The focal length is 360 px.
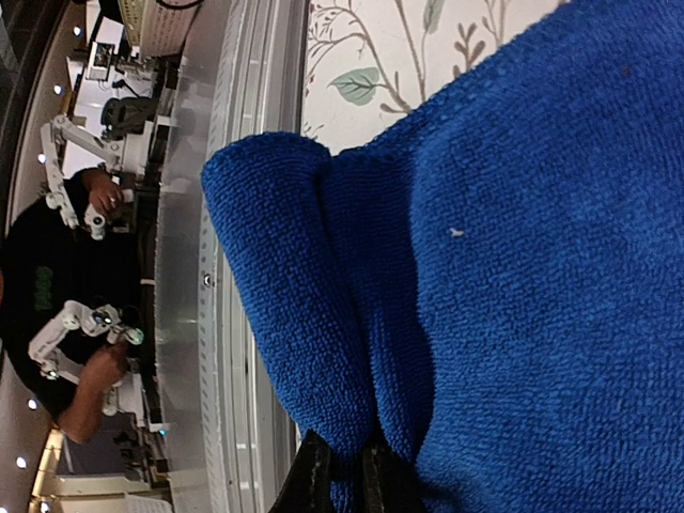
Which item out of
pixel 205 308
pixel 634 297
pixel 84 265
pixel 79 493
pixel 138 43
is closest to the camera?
pixel 634 297

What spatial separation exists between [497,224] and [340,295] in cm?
3.6

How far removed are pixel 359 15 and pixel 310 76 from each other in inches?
1.52

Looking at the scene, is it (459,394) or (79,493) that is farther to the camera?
(79,493)

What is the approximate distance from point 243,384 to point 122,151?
89.3 cm

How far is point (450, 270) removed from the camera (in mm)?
74

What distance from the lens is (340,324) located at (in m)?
0.078

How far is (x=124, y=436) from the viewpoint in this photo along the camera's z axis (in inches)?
109.49

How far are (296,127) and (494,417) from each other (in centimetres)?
15.0

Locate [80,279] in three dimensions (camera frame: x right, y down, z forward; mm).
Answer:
(-726, 71, 824)

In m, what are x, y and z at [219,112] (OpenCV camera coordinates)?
(-0.102, -0.116, 0.273)

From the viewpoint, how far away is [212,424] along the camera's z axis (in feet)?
0.841

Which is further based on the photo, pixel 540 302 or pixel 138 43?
pixel 138 43

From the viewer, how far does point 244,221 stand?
7.7 cm

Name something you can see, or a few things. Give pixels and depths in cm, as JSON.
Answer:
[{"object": "towel", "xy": [513, 267], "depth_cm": 6.3}]

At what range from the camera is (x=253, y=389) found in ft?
0.620

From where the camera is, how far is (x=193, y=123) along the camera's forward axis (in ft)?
1.250

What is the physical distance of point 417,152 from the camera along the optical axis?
0.088 m
